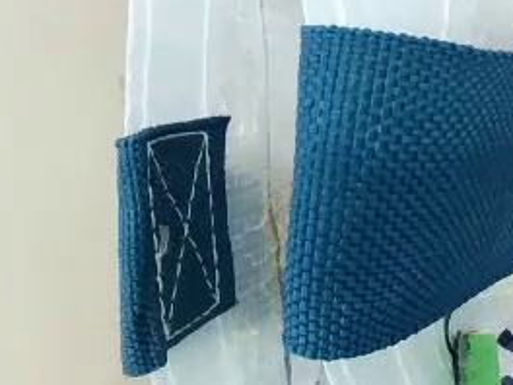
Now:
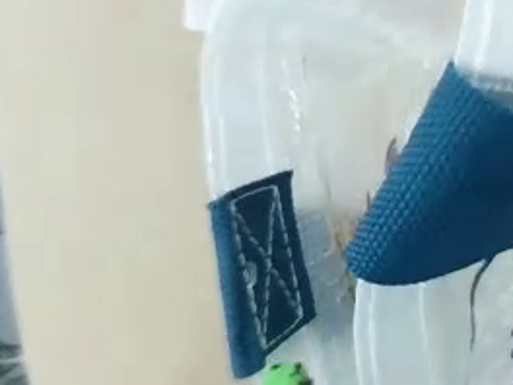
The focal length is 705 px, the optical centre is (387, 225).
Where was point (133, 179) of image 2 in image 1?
[69, 176]
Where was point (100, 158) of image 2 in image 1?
[33, 155]
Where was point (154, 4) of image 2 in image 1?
out of view
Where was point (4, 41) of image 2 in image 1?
out of view
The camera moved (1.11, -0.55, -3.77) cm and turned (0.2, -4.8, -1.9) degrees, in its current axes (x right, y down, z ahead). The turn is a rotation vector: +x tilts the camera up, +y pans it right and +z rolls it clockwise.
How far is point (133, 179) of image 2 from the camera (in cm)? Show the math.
Match in image 1: (69, 176)
Lens distortion: too large to triangulate
Estimated depth: about 57.2 cm
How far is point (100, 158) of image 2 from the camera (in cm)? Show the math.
Match in image 1: (33, 155)
Lens distortion: too large to triangulate
Estimated depth: about 59.1 cm
